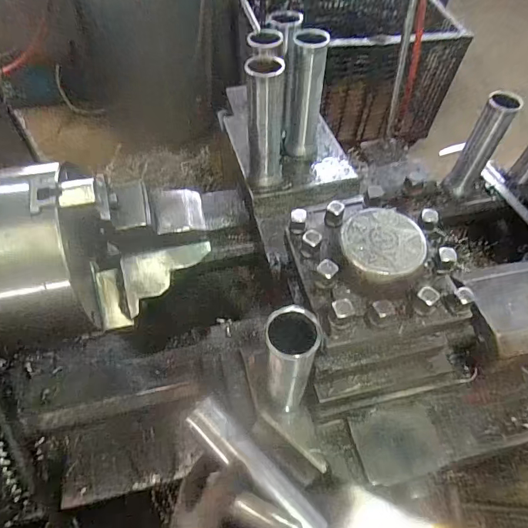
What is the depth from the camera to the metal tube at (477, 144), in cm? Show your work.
Edges: (512, 92), (449, 194)
Physical span across the view ≈ 21.2 cm
Span in the image = √((512 - 449)² + (194 - 92)²) = 120 px
Focal length ≈ 410 px
Depth = focal length · physical span / span in the image = 410 · 21.2 / 120 = 72.4 cm
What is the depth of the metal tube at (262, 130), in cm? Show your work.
Edges: (264, 54), (264, 189)
Physical span across the view ≈ 19.8 cm
Span in the image = 189 - 54 = 135 px
Depth = focal length · physical span / span in the image = 410 · 19.8 / 135 = 60.1 cm
